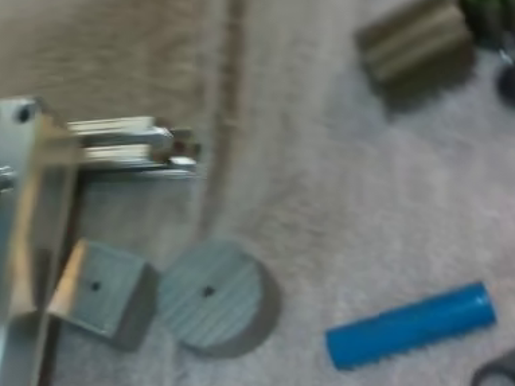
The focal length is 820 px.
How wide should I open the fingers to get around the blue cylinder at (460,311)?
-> 1.7 cm
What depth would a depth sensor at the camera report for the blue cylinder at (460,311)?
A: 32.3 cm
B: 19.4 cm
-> A: 32.3 cm
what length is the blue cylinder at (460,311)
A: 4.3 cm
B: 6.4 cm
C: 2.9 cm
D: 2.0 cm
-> B: 6.4 cm
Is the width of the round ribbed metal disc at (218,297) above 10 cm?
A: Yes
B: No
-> B: No
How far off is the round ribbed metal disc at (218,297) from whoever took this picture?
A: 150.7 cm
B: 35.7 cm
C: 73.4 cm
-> B: 35.7 cm
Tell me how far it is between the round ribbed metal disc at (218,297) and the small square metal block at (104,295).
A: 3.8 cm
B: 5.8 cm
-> B: 5.8 cm
